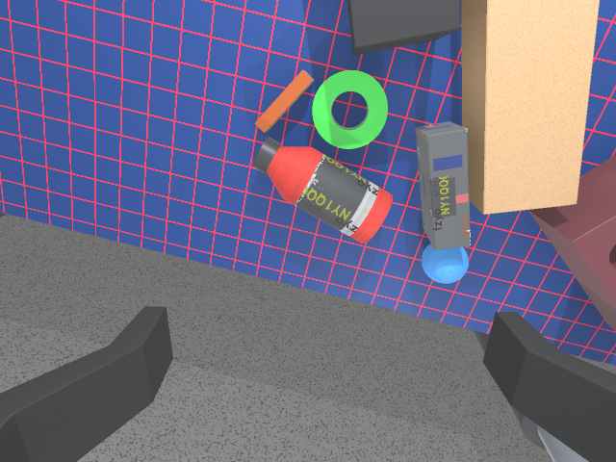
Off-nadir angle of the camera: 23°
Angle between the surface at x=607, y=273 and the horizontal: 0°
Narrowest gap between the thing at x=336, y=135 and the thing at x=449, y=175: 2.9 cm
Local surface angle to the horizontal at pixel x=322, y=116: 0°
